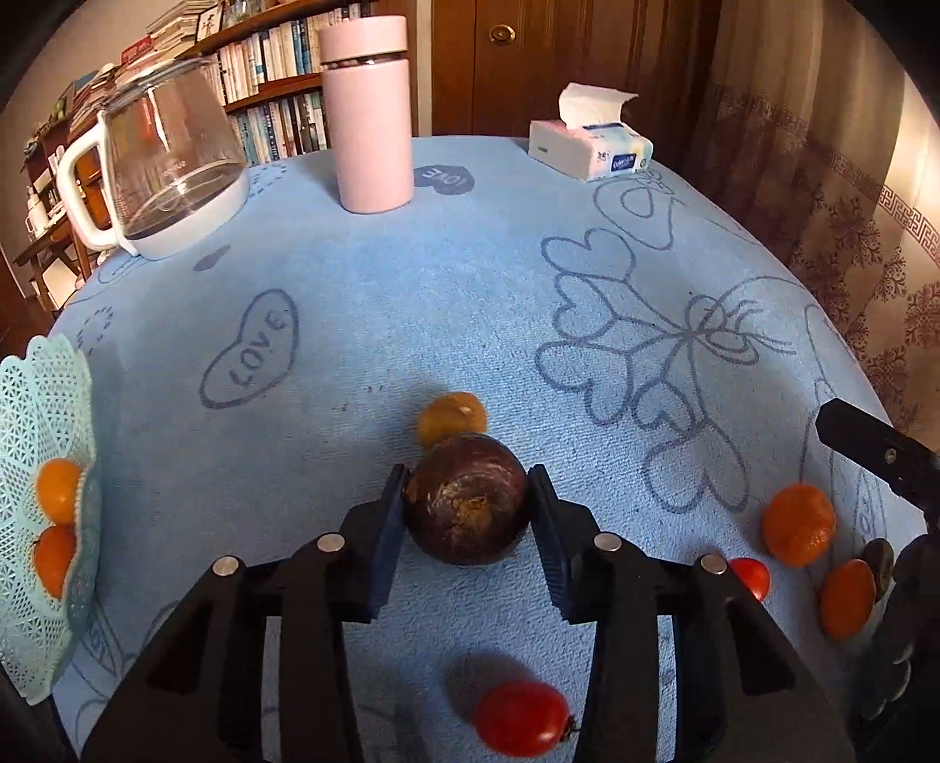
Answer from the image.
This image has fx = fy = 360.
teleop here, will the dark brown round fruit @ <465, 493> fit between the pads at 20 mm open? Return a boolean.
false
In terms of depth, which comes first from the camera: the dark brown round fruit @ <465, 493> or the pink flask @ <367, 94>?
The dark brown round fruit, it seems.
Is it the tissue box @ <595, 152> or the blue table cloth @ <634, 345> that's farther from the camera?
Farther: the tissue box
